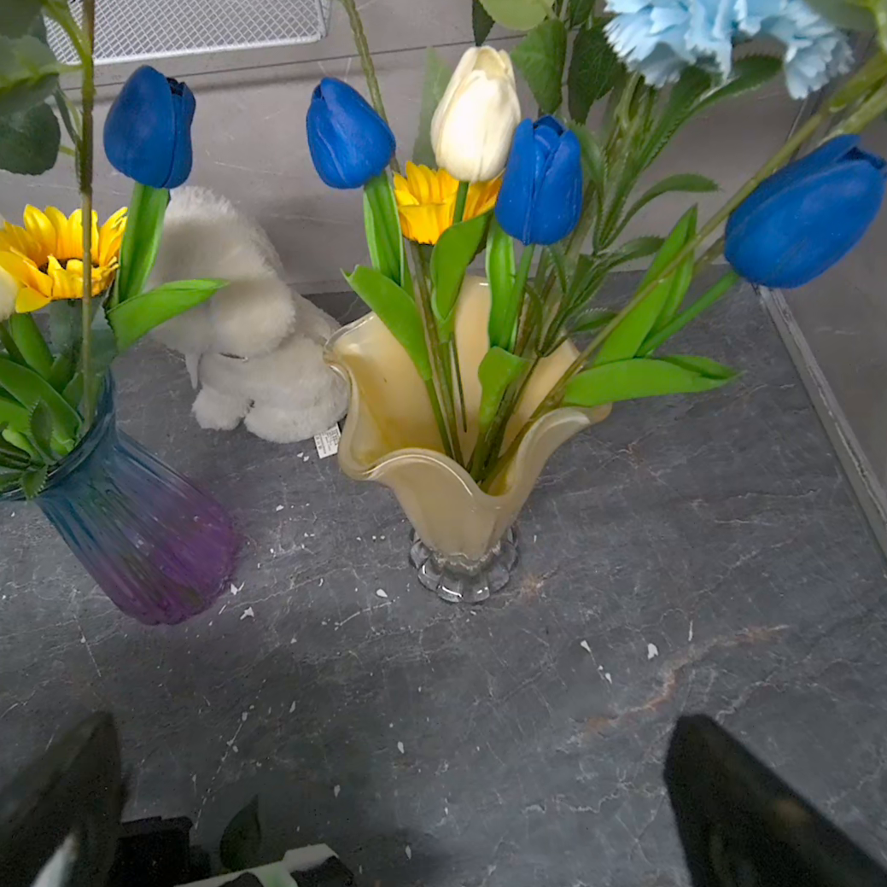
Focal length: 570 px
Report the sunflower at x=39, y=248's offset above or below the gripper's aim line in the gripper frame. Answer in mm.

28mm up.

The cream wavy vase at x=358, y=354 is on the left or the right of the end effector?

Left.

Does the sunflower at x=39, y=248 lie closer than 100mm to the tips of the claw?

No.

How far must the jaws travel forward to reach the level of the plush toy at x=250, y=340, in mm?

329mm.

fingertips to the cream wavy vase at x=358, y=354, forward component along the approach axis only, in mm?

243mm.

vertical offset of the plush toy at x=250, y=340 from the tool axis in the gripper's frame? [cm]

5.5cm down.

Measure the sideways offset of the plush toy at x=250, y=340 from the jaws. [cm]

11.6cm to the left.

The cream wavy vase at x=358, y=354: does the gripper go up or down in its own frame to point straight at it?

Down.

